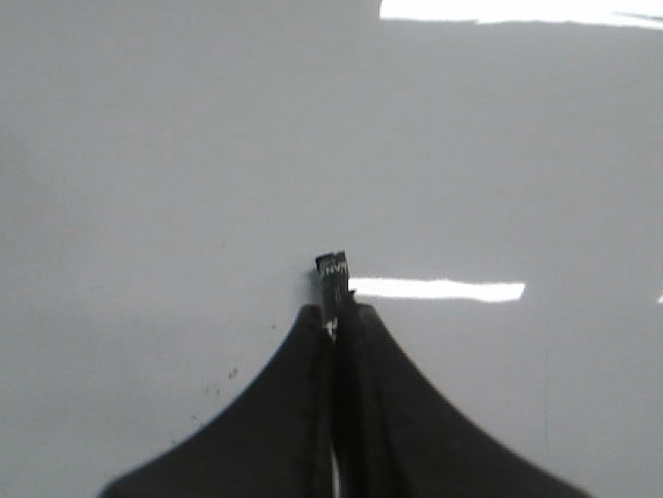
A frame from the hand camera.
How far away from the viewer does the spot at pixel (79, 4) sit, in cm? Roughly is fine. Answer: approximately 42 cm
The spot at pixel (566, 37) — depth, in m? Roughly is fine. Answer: approximately 0.43 m
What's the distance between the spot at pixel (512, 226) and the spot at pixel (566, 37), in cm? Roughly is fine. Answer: approximately 16 cm
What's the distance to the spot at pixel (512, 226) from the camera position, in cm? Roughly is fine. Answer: approximately 42 cm
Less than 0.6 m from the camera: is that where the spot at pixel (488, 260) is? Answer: yes
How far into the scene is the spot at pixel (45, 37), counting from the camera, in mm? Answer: approximately 412 mm
